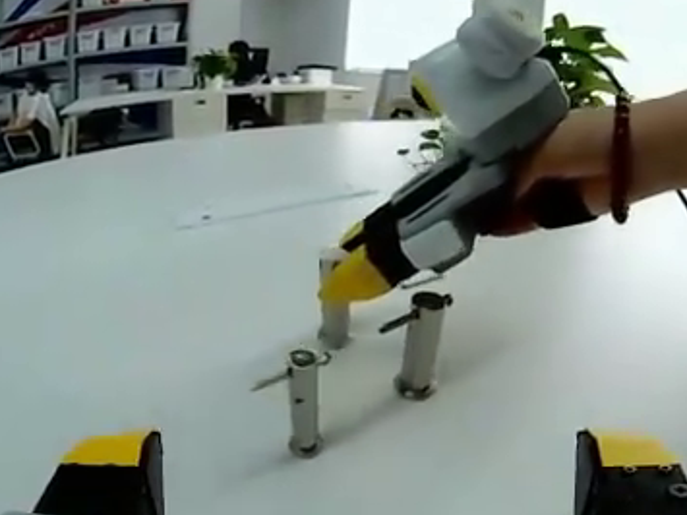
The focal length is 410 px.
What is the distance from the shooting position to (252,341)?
0.281 m

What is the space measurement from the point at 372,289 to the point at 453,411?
0.089 metres

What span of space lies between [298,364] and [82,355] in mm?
188

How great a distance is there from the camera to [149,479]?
82mm

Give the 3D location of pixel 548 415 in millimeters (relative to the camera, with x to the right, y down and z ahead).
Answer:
(127, 99, 221)

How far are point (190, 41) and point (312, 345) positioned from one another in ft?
17.461

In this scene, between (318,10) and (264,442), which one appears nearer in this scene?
(264,442)

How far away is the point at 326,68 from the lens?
393.0 centimetres

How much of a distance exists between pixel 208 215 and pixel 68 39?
16.215ft

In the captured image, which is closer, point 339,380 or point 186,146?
point 339,380

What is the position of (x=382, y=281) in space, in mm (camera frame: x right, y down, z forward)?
(22, 14, 237)

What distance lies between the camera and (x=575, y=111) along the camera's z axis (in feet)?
0.637

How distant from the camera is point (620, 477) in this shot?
0.070 metres

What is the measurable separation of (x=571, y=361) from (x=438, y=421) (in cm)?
12.6

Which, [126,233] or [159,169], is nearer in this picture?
[126,233]

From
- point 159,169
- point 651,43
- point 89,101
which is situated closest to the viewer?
point 159,169

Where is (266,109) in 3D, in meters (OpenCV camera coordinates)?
(-0.788, -1.490, 3.917)

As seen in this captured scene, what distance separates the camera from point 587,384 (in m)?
0.244

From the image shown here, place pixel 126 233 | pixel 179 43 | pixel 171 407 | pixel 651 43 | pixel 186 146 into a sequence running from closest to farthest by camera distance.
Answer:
pixel 171 407 < pixel 126 233 < pixel 186 146 < pixel 651 43 < pixel 179 43

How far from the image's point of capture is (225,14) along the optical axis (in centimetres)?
453.3

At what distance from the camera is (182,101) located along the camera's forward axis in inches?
100.36

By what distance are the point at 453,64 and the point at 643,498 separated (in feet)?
0.650

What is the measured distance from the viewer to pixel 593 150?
0.184 metres
